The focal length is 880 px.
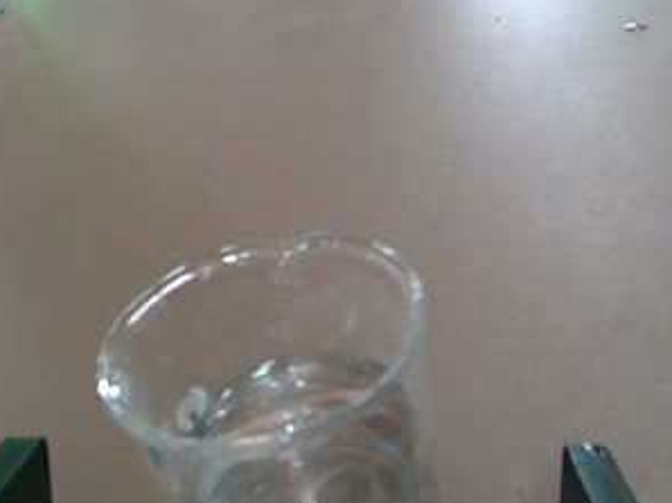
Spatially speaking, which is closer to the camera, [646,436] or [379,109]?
[646,436]

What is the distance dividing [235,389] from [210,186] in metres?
0.112

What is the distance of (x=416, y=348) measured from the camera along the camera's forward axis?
7.67 inches

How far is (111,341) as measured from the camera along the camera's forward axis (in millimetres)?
218

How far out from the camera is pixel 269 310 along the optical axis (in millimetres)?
221

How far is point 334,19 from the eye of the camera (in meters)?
0.425

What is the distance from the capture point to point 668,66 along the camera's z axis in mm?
318

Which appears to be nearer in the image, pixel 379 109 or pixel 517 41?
pixel 379 109

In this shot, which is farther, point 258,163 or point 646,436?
point 258,163

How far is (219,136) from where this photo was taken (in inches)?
13.02

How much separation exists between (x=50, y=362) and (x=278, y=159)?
4.37 inches

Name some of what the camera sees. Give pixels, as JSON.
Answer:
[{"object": "glass cup", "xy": [283, 452]}]

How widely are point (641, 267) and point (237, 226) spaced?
0.120 m

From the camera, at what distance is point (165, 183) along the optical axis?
0.305 meters

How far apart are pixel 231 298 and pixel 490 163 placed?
0.335 ft

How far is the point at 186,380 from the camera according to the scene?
0.668 ft

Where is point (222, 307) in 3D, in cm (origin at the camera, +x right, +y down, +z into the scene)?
(-2.8, 1.4, 22.2)

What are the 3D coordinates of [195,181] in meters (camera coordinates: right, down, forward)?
(-0.049, -0.025, 0.303)
